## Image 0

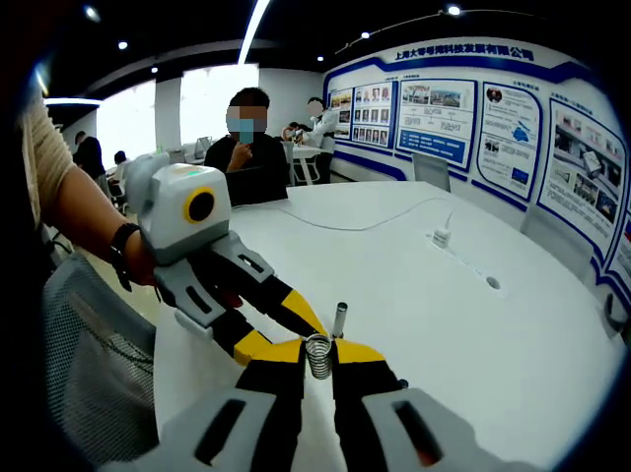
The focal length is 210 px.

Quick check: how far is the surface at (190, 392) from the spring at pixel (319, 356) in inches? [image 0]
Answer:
The spring at pixel (319, 356) lies at a distance from the surface at (190, 392) of about 6.8 inches.
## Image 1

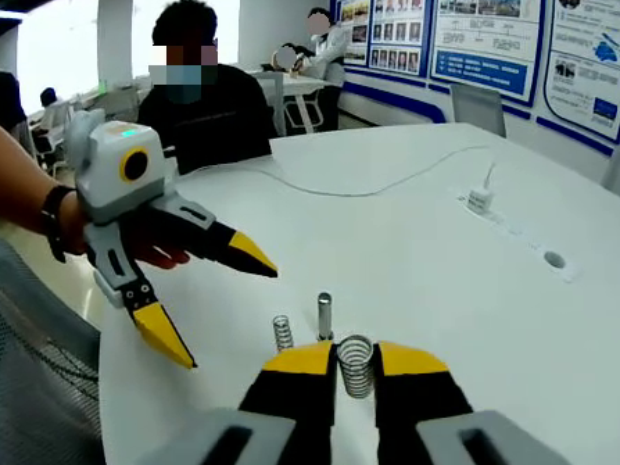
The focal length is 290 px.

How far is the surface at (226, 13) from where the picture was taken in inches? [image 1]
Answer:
In camera coordinates, the surface at (226, 13) has a depth of 132.3 inches.
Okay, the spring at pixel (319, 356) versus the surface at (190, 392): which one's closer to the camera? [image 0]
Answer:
Between the spring at pixel (319, 356) and the surface at (190, 392), the one more in the foreground is the spring at pixel (319, 356).
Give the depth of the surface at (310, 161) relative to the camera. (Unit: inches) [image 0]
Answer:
The surface at (310, 161) lies at roughly 91.4 inches from the camera.
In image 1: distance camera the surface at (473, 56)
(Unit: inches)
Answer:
Seen from the camera, the surface at (473, 56) lies at a depth of 74.9 inches.
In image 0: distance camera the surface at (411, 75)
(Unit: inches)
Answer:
The scene depth at the surface at (411, 75) is 74.3 inches.
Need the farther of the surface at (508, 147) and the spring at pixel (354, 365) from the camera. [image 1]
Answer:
Of the surface at (508, 147) and the spring at pixel (354, 365), the one sitting further away is the surface at (508, 147).
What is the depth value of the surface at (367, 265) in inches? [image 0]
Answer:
The z-distance from the camera to the surface at (367, 265) is 14.5 inches.
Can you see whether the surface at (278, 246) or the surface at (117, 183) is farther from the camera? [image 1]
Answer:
Seen from the camera, of the surface at (278, 246) and the surface at (117, 183) the further one is the surface at (278, 246).
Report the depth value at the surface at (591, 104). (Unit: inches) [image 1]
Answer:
The distance between the lens and the surface at (591, 104) is 43.0 inches.
